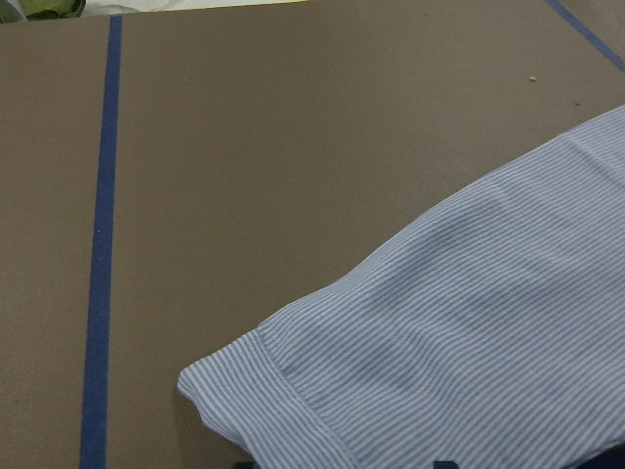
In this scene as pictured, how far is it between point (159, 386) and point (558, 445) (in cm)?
16.6

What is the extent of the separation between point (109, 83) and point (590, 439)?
35.3cm

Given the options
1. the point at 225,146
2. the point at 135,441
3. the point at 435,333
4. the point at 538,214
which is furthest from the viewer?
the point at 225,146

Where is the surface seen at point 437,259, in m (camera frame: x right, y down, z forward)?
(0.065, 0.012, 0.237)

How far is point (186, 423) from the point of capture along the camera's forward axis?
190mm

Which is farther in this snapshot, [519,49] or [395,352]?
[519,49]

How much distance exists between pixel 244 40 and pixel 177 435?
0.992 ft

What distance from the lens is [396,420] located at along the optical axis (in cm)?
18.4

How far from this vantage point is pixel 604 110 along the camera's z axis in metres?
0.33

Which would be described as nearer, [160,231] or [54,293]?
[54,293]

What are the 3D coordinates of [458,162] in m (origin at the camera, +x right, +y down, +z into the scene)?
(0.094, -0.048, 0.292)

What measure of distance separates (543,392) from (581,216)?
0.393ft

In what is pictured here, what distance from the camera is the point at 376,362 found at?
0.661 feet

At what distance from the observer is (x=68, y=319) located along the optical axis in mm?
215

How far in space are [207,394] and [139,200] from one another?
0.417 ft

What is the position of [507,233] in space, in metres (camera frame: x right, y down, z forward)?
(0.108, -0.002, 0.253)

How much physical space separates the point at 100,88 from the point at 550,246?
0.31 metres

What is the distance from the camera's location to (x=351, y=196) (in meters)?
0.27

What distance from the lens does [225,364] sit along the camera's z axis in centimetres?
19.7

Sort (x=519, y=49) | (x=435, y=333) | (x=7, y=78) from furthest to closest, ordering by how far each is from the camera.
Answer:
1. (x=519, y=49)
2. (x=7, y=78)
3. (x=435, y=333)

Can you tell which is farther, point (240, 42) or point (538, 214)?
point (240, 42)

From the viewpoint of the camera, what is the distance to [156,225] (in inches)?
9.90

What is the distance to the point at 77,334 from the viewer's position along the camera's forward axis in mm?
211
